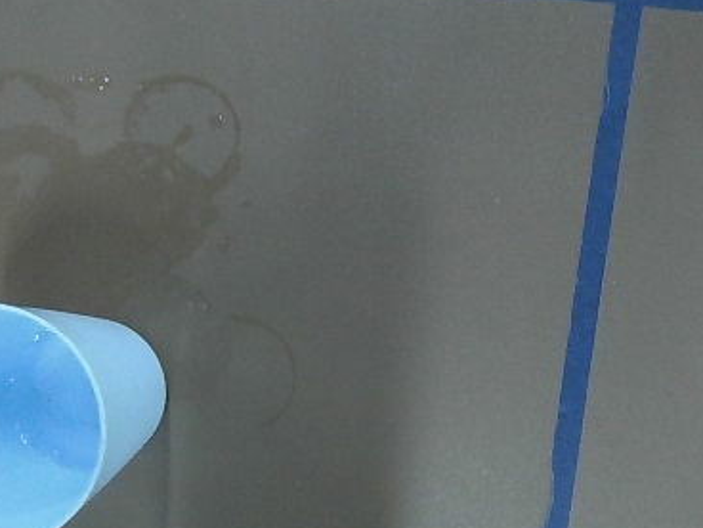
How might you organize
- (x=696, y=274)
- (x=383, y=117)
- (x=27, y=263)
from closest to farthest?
(x=696, y=274) < (x=383, y=117) < (x=27, y=263)

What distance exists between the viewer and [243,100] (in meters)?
0.356

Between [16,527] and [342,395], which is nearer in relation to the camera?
[16,527]

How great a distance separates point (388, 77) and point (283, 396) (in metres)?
0.132

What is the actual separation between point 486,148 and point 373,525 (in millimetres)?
153

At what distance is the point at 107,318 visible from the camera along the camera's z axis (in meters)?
0.362

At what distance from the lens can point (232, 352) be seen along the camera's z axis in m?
0.353

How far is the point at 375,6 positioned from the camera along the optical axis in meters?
0.348

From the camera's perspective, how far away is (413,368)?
34.1 cm

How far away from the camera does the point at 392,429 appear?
0.341 metres

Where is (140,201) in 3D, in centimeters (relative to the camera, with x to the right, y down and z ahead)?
(-8.5, -2.5, 36.1)

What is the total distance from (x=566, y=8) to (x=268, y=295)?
15.9cm

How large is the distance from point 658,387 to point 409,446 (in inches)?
3.81

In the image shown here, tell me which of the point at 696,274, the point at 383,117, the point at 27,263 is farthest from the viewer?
the point at 27,263

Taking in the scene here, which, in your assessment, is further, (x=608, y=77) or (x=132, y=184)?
(x=132, y=184)

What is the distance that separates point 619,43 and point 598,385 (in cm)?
12.9

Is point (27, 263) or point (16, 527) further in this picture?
point (27, 263)

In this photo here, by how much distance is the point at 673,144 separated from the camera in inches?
12.89

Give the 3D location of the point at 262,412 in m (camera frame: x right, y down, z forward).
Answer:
(-0.035, 0.059, 0.350)

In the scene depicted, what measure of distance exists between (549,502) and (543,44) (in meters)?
0.174

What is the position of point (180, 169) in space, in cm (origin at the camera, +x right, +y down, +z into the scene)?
(-6.8, -3.8, 35.9)

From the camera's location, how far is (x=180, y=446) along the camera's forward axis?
35.5 centimetres

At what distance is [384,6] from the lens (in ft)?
1.140
